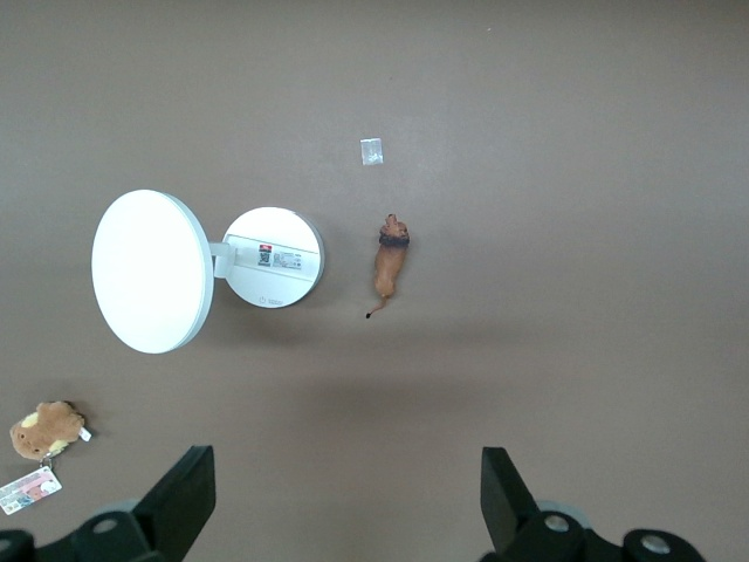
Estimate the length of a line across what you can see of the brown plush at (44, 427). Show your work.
True span ≈ 6.0 cm
Opposite edges: (32, 413), (63, 450)
Span in pixels = sqrt((63 - 32)^2 + (450 - 413)^2) = 48 px
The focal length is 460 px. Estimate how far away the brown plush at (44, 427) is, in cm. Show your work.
Depth = focal length * true span / span in pixels = 460 * 6.0 / 48 = 57.5 cm
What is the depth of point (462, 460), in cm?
58.5
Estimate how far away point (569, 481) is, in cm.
58.4
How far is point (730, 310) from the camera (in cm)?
55.0
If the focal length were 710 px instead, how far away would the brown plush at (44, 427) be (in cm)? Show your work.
Depth = focal length * true span / span in pixels = 710 * 6.0 / 48 = 88.8 cm
